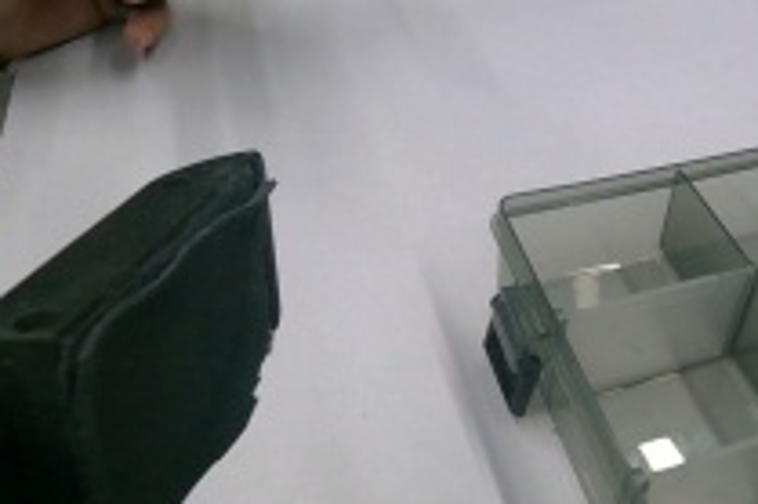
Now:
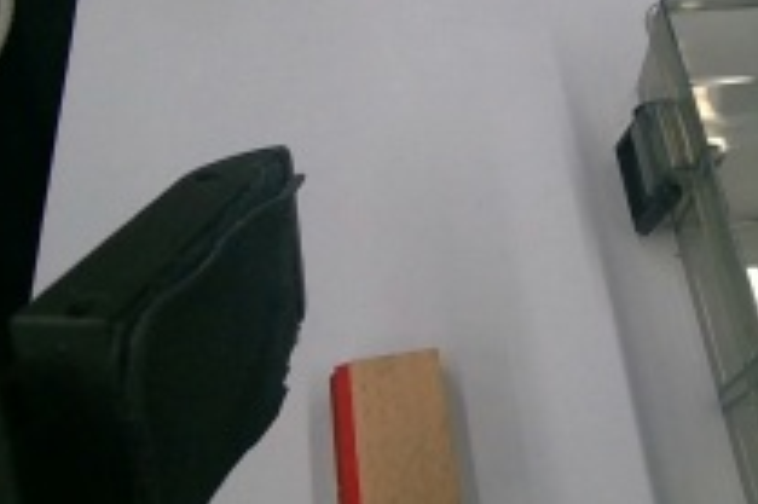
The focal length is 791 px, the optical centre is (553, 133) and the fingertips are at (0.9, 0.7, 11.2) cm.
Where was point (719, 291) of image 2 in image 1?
[585, 439]
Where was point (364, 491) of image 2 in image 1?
out of view
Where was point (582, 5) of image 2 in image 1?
[441, 233]
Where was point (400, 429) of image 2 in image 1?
out of view
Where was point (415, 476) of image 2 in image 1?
out of view
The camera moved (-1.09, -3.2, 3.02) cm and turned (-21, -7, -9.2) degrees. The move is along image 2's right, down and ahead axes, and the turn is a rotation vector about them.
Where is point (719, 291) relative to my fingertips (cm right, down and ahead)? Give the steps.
Same point in image 1: (585, 439)
Lens distortion: small
With the camera's turn undone = (585, 439) rotated by (21, 7, 9.2) degrees = (654, 146)
Disparity in y = 146 - 291 = -145 px
Pixels from centre = 146 - 133 = 13 px
Depth = (focal length * move down - pixels from centre * move ahead) / disparity = (791 * (-3.2) - 13 * 3.02) / (-145) = (-2531.2 - 39.26) / (-145) = -2570.46 / (-145) = 17.7 cm
Right of the camera = (x - centre x) * depth / focal length = (719 - 553) * 17.7 / 791 = 3.7 cm
Down from the camera = (y - centre y) * depth / focal length = (291 - 133) * 17.7 / 791 = 3.5 cm
Offset = (right, down, depth) - fingertips = (3.7, 3.5, 17.7) - (0.9, 0.7, 11.2) = (2.8, 2.8, 6.5) cm
Between the fingers? no
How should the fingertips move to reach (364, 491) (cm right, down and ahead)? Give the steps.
Same point in image 1: out of view, so can't triangulate
Depth: about 16.3 cm
Right of the camera = (x - centre x) * depth / focal length = (364 - 553) * 16.3 / 791 = -3.9 cm
Down from the camera = (y - centre y) * depth / focal length = (491 - 133) * 16.3 / 791 = 7.4 cm
Offset = (right, down, depth) - fingertips = (-3.9, 7.4, 16.3) - (0.9, 0.7, 11.2) = (-4.8, 6.7, 5.1) cm
Between the fingers? no
